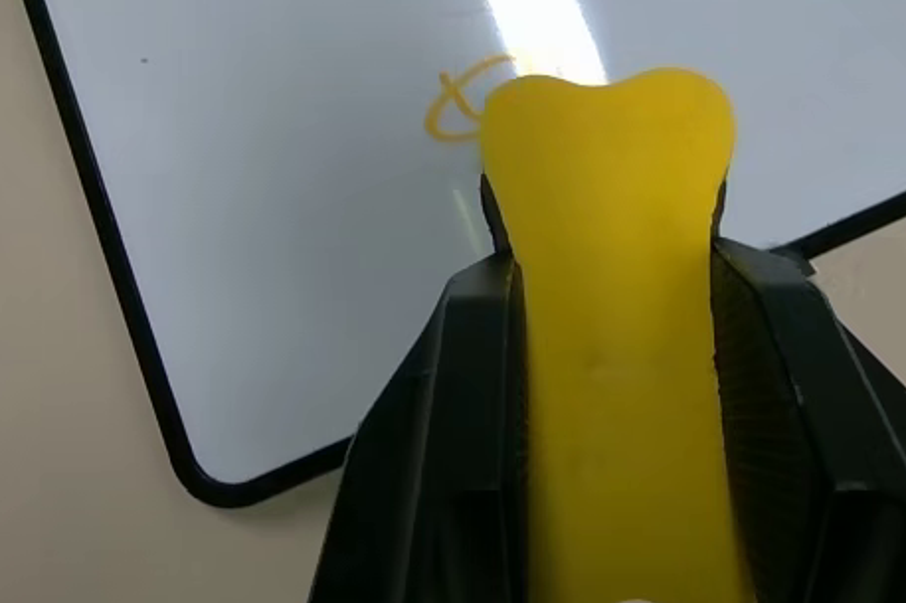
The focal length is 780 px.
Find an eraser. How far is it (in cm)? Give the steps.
Location: (618, 327)
Edges: (606, 86), (627, 599)
Size in pixels = sqrt((627 - 606)**2 + (599 - 86)**2) = 513 px
True size ~ 6.0 cm
Distance = focal length * true size / size in pixels = 780 * 6.0 / 513 = 9.1 cm
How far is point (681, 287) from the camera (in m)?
0.090
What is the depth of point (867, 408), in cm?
6.5
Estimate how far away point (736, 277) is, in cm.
8.2
